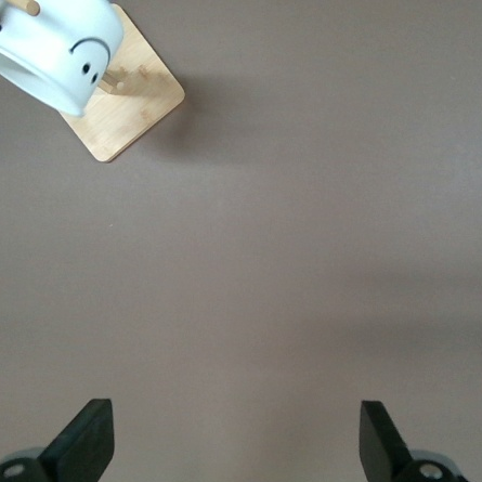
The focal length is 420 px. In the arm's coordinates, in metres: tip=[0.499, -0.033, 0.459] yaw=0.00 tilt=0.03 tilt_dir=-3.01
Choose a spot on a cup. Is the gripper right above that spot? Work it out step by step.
Cup: at (54, 53)
Where the gripper would land: (265, 277)
Gap right in the image: about -0.153 m
Gap up in the image: about 0.212 m
Image right, in the arm's axes = (cos(yaw), sin(yaw)) = (cos(0.00), sin(0.00)) = (1.000, 0.000)
Image up, in the arm's axes = (-sin(yaw), cos(yaw)) = (0.000, 1.000)
Move = gap right * image right + gap up * image up = -0.153 * (1.000, 0.000) + 0.212 * (0.000, 1.000) = (-0.153, 0.212) m
Target = tip + move = (0.499, -0.033) + (-0.153, 0.212) = (0.346, 0.179) m
Distance to move = sqrt((-0.153)^2 + 0.212^2) = 0.261 m
Lined up (within 0.02 m)? 0.261 >= 0.02, so no
